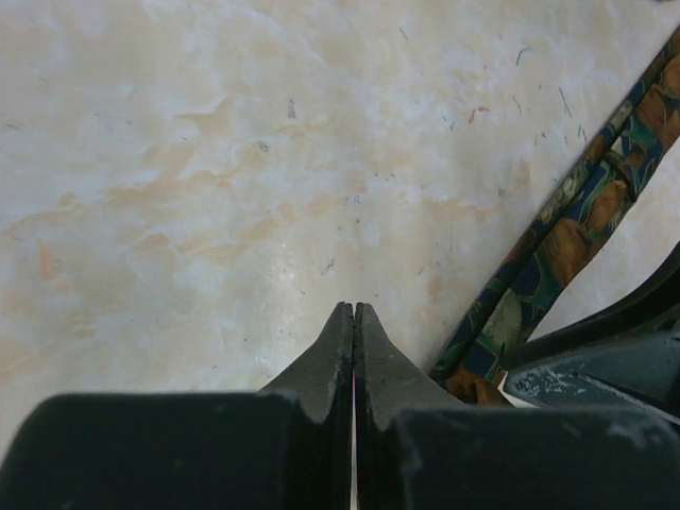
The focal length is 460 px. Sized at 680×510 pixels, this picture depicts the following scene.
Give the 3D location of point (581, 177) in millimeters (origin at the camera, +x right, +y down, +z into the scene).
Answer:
(182, -58, 338)

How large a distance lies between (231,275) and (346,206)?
0.072 meters

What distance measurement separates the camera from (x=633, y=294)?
241 millimetres

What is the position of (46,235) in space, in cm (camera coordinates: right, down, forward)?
(-11.5, -0.8, 18.2)

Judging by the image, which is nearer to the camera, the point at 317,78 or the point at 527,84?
the point at 317,78

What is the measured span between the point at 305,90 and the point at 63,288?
0.472ft

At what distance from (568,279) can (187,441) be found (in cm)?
33.6

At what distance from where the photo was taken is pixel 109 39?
19.3cm

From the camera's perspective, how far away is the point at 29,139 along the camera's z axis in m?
0.179

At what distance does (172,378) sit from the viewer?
203mm

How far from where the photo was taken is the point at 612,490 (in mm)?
29

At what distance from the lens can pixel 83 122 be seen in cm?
18.8

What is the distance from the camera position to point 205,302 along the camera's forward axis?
0.691ft

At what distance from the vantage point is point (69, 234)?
185 millimetres

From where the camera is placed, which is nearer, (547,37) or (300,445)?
(300,445)

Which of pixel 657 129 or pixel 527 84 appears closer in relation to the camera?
pixel 527 84

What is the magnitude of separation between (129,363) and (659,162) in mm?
437
